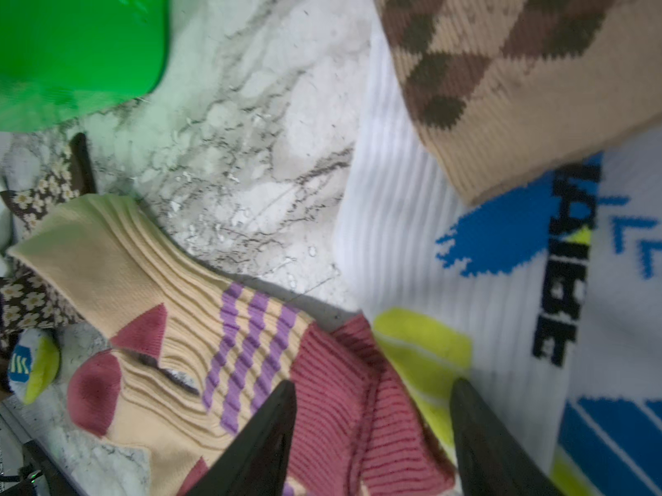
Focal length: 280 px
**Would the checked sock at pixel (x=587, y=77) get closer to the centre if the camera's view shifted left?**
no

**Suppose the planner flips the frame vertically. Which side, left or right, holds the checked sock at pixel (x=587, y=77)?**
right

